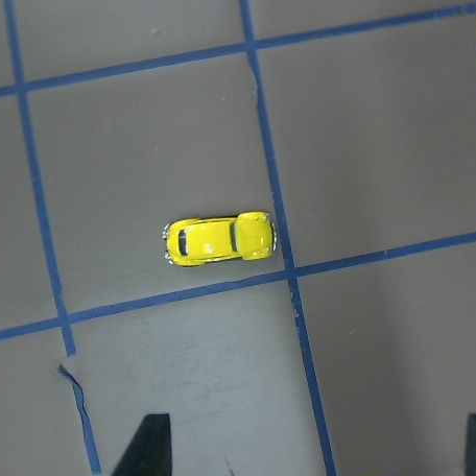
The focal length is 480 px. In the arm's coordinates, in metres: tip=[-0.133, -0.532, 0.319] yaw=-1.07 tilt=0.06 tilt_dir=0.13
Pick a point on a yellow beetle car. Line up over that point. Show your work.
Yellow beetle car: pixel (196, 242)
Spot straight below the gripper: (282, 295)
Offset right in the picture ≈ -0.081 m
Offset up in the picture ≈ 0.054 m
Picture right, in the arm's axes = (cos(yaw), sin(yaw)) = (cos(-1.07), sin(-1.07)) = (0.480, -0.877)
Picture up, in the arm's axes = (-sin(yaw), cos(yaw)) = (0.877, 0.480)
Move = offset right · picture right + offset up · picture up = -0.081 · (0.480, -0.877) + 0.054 · (0.877, 0.480) = (0.008, 0.097) m
Target = tip + move = (-0.133, -0.532) + (0.008, 0.097) = (-0.125, -0.435) m
Distance to move = √(0.008² + 0.097²) = 0.097 m
Lined up before moving (within 0.02 m)? 0.097 ≥ 0.02, so no
